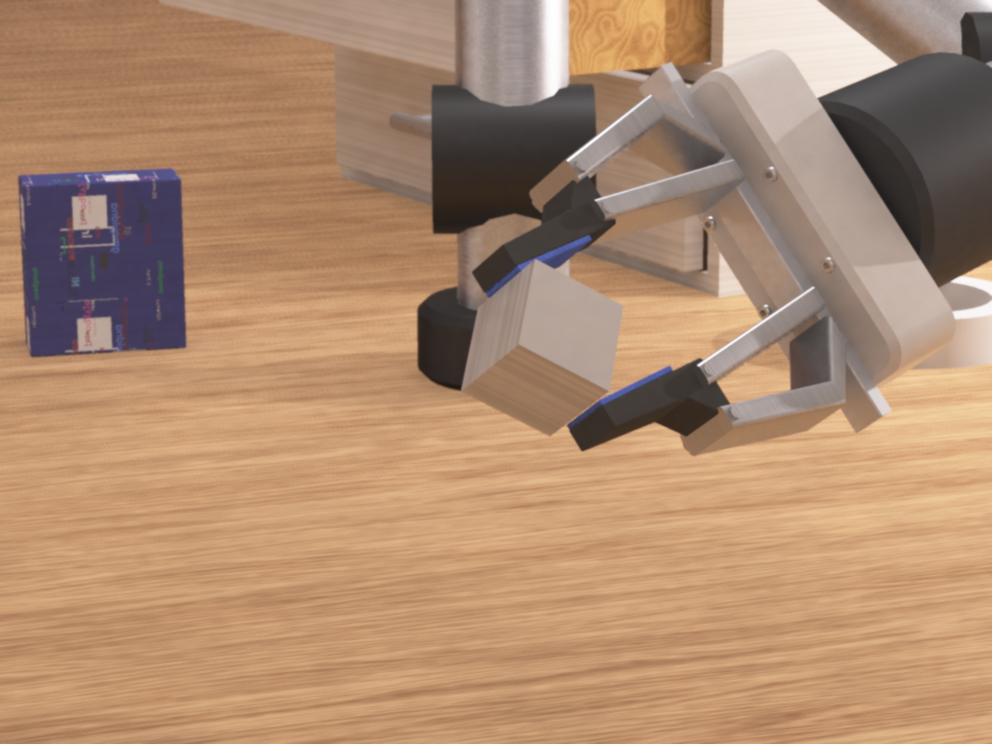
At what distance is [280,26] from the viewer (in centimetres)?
154.2

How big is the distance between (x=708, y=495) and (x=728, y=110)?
0.262m

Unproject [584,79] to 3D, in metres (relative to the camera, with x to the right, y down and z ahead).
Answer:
(0.048, -0.160, 1.503)

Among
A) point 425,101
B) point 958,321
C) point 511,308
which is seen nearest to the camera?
point 511,308

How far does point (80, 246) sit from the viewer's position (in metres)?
1.311

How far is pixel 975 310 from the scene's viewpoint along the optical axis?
1304mm

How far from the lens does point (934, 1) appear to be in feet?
3.333

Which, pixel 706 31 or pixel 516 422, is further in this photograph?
pixel 706 31

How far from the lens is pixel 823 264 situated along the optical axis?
0.861 m

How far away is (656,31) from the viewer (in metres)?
1.406

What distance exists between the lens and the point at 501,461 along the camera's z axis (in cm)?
114.3

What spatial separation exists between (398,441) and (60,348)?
227mm

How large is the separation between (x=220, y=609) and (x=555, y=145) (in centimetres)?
34.6

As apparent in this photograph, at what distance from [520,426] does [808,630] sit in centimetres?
28.1

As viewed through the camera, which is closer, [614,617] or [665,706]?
[665,706]

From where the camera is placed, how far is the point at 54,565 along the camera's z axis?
3.322 feet

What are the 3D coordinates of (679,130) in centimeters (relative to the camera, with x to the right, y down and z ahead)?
(5.8, -7.6, 86.3)
